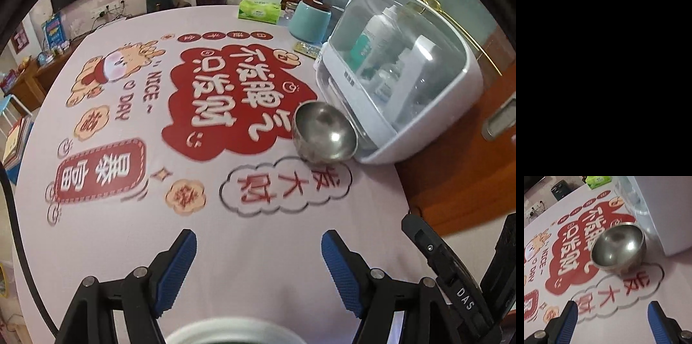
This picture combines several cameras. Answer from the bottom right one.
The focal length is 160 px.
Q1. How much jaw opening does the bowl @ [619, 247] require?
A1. 105 millimetres

